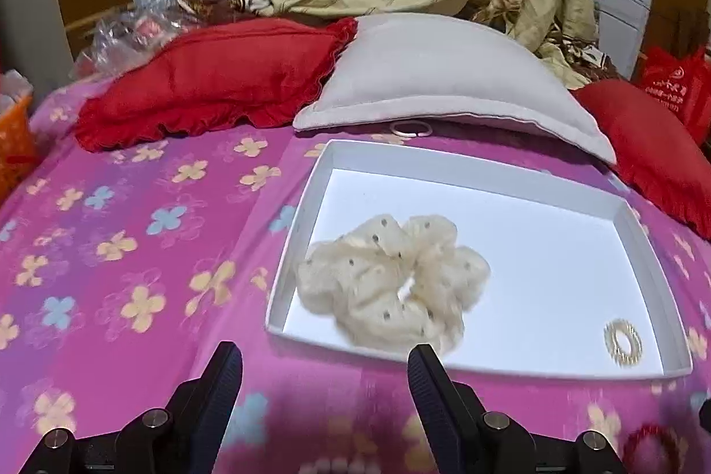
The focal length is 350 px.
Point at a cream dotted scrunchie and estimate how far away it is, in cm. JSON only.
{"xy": [351, 276], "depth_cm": 20.8}
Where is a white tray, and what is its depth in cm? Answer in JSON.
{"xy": [568, 253], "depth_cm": 27.1}
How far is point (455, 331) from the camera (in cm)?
21.7
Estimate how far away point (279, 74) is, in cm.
39.6
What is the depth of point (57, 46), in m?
0.852
